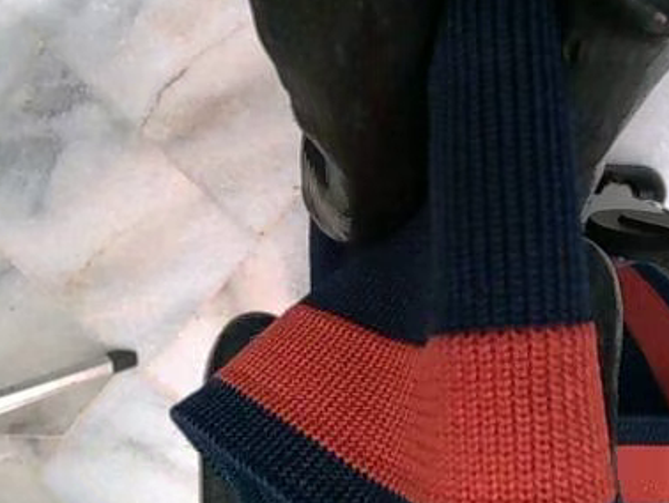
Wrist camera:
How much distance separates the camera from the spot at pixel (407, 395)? 68 mm
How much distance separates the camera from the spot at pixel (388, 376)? 71 mm
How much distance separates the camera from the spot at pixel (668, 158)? 725 mm
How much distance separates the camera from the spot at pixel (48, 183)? 903 mm
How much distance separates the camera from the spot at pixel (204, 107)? 840 mm
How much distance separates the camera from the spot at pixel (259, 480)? 69 mm
